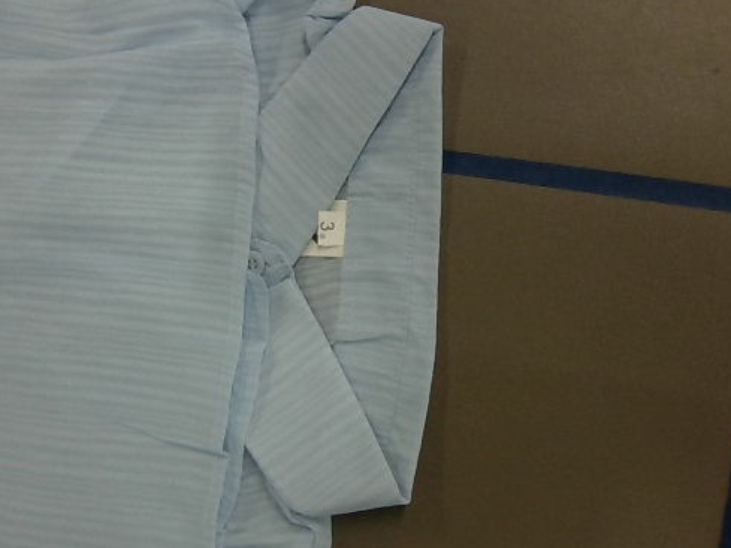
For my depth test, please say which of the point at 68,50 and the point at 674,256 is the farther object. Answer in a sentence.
It's the point at 68,50.

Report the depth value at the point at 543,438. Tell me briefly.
Approximately 27.9 cm.

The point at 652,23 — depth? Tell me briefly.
28.5 cm.

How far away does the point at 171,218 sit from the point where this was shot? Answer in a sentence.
It's roughly 31.1 cm from the lens.

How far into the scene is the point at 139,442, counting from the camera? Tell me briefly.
30.7 cm.

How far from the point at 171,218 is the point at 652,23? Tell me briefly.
22.2 cm or so.

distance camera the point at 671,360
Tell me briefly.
Approximately 27.3 cm.

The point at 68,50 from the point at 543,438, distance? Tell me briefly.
approx 28.0 cm

